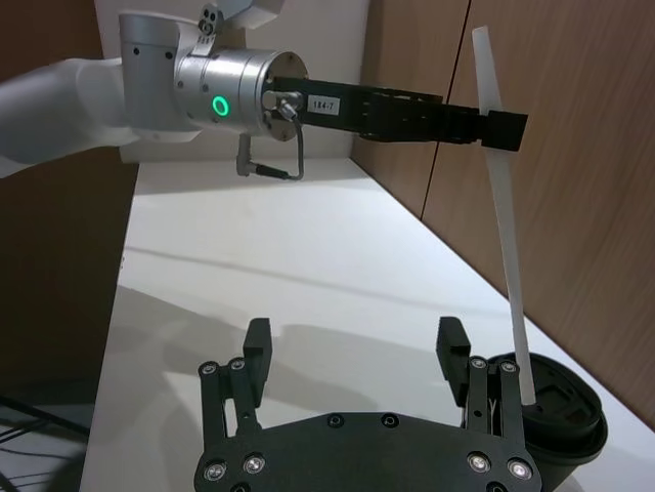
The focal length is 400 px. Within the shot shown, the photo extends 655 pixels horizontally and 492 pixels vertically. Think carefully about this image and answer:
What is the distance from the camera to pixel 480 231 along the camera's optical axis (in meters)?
0.602

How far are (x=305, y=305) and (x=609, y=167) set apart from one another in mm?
365

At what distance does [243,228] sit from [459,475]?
1.941 ft

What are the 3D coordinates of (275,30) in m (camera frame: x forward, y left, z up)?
(0.831, 0.112, 0.448)

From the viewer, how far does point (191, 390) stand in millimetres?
382

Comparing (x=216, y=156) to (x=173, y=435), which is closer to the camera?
(x=173, y=435)

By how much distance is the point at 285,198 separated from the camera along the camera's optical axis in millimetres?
769

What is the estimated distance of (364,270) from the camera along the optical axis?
1.916 feet

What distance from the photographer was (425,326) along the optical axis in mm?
492

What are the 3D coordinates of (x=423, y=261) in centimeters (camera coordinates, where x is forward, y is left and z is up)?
(62.1, -14.4, -2.5)

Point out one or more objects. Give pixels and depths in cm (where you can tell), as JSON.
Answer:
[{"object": "straw", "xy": [503, 204]}, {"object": "cup", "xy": [558, 410], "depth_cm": 26.7}]

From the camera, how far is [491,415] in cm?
13.1

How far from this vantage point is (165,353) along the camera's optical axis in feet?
1.374

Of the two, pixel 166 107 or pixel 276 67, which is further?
pixel 166 107

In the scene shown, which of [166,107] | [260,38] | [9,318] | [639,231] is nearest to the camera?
[166,107]

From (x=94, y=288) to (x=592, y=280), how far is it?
107.4cm

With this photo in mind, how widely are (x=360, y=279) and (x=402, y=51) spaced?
1.518 feet

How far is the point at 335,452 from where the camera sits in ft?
0.361
